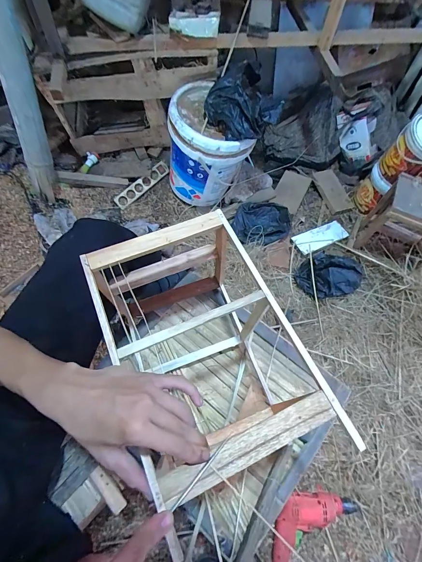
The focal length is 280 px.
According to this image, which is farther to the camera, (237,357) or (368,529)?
(368,529)

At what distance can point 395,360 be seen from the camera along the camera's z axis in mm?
916

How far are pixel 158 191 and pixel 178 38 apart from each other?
506mm

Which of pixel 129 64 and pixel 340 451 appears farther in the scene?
pixel 129 64

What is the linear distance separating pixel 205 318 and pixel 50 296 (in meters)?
0.292

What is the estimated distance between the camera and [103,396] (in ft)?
0.874

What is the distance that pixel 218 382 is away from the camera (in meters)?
0.532

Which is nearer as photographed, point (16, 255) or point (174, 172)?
point (16, 255)

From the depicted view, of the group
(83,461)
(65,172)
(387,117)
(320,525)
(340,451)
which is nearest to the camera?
(83,461)

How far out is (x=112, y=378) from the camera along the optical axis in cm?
28.4

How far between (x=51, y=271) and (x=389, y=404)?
98.4cm

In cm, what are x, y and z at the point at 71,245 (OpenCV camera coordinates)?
(-22.1, -5.6, 43.7)

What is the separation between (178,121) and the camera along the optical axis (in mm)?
847

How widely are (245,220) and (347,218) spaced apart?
18.13 inches

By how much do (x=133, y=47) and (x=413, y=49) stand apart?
4.088 ft

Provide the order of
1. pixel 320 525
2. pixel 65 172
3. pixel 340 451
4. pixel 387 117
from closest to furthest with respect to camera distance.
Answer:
pixel 320 525 → pixel 340 451 → pixel 65 172 → pixel 387 117

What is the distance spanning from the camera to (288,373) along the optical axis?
54.4 centimetres

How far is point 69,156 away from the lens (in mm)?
1209

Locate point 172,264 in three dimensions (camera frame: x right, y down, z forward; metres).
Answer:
(-0.068, -0.028, 0.485)

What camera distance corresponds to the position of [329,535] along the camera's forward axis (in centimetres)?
71.2

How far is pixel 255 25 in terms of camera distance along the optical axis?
92.2 cm

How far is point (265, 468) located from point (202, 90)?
1.071m

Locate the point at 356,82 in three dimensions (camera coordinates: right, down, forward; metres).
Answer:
(0.743, -1.017, 1.407)
